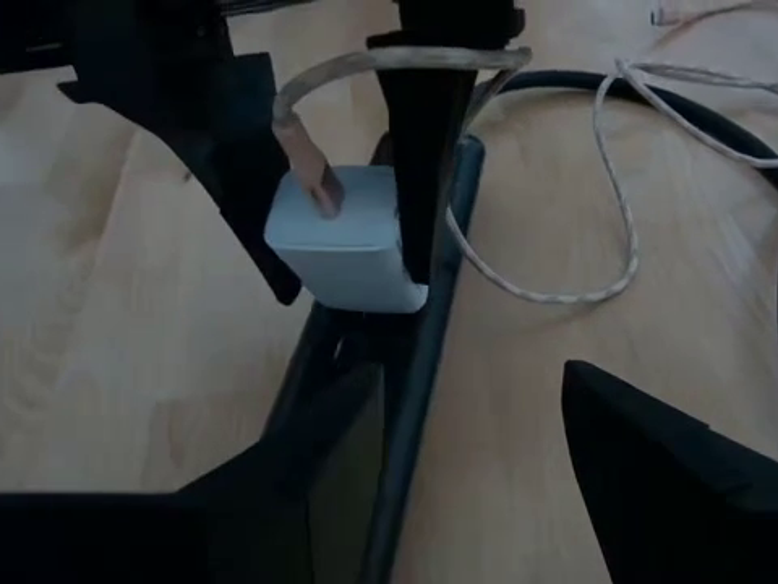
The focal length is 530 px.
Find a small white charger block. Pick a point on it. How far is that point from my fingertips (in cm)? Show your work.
Where the fingertips would meet: at (471, 384), depth ~ 10.9 cm
Small white charger block: at (341, 252), depth ~ 14.6 cm
Ahead = object depth - fingertip depth = 14.6 - 10.9 = 3.7 cm
Right of the fingertips ~ -3.3 cm
Down from the fingertips ~ -3.0 cm
Straight-line distance = sqrt(ahead**2 + right**2 + down**2) = sqrt(3.7**2 + (-3.3)**2 + (-3.0)**2) = 5.8 cm
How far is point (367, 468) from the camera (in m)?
0.087
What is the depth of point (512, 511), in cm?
17.0
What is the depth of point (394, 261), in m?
0.149
